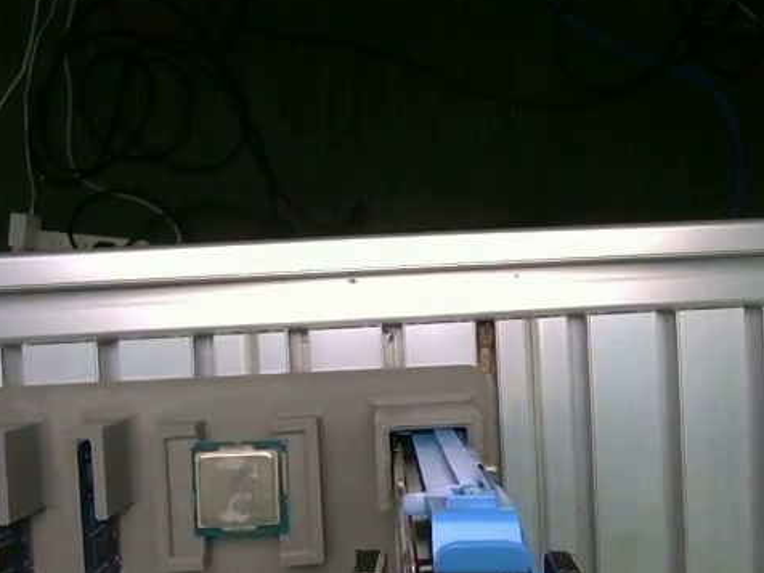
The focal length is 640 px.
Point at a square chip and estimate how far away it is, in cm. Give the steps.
Position in the image: (236, 475)
Edges: (240, 442), (240, 533)
Apparent size = 533 − 442 = 91 px
Actual size ≈ 3.6 cm
Depth = focal length × actual size ÷ apparent size = 640 × 3.6 ÷ 91 = 25.3 cm
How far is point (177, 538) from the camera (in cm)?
25.0
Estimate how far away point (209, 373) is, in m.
0.267
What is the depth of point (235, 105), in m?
1.089
